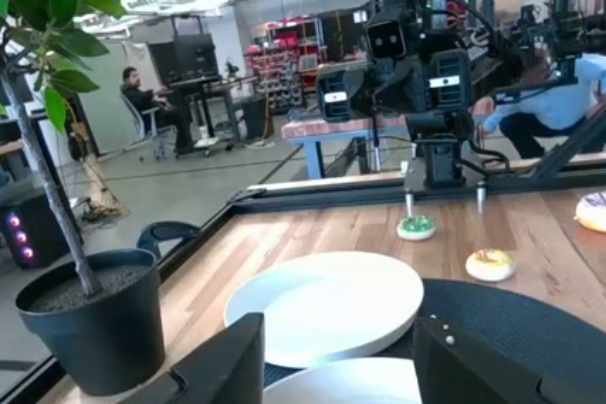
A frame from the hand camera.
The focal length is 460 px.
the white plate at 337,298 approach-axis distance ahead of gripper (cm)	34.4
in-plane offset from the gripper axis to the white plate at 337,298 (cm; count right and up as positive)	2.0, -14.8
